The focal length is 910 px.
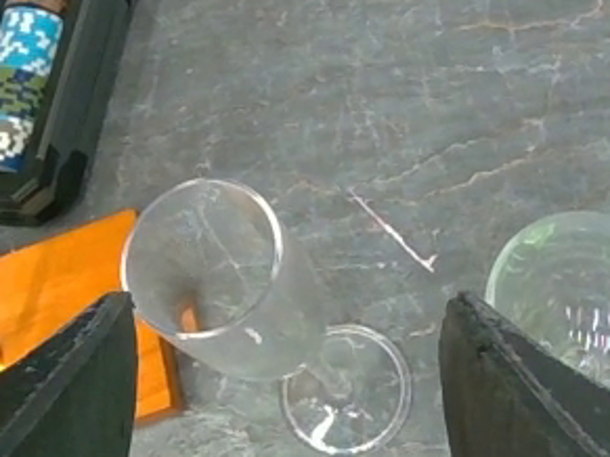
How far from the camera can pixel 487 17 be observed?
1.736 feet

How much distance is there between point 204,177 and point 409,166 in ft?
0.404

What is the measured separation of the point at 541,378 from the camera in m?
0.104

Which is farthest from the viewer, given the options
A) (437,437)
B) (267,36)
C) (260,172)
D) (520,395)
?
(267,36)

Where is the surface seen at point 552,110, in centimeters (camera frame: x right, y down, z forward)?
(13.6, -6.5, 49.8)

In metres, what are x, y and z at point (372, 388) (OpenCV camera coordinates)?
(0.034, 0.082, 0.468)

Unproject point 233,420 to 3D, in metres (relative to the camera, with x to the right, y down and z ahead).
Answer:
(-0.038, 0.101, 0.481)

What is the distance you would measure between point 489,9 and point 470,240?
5.71 inches

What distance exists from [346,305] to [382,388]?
49 millimetres

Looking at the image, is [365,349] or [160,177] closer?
[365,349]

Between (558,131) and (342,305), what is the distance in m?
0.151

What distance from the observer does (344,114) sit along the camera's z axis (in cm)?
53.1

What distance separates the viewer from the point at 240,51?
1.863ft

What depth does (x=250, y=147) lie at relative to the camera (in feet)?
1.772

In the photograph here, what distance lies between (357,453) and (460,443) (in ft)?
1.103

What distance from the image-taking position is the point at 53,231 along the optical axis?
54.9cm

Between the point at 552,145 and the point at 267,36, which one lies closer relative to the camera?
the point at 552,145

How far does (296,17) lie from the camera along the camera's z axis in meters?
0.566

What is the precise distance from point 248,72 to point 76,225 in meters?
0.141

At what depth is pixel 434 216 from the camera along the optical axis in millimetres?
493

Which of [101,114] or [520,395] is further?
[101,114]

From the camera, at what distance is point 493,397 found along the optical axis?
0.108m

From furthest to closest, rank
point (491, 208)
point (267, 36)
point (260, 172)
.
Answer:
1. point (267, 36)
2. point (260, 172)
3. point (491, 208)
